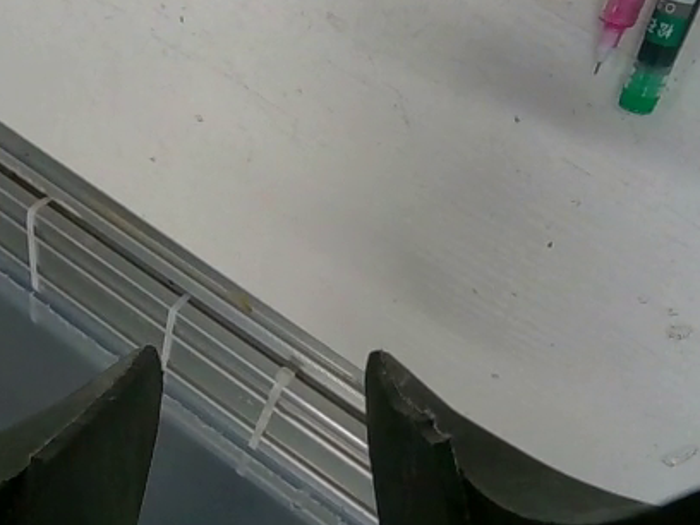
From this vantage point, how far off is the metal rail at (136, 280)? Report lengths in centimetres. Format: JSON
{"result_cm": 35.1}
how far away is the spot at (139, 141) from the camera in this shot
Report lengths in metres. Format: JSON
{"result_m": 0.291}
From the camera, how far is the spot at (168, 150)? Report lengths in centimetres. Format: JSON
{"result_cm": 28.6}
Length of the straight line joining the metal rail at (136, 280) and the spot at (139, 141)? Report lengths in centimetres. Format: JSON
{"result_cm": 8.9}
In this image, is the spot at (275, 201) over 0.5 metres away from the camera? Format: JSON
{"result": false}
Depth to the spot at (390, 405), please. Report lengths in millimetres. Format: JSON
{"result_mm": 115}
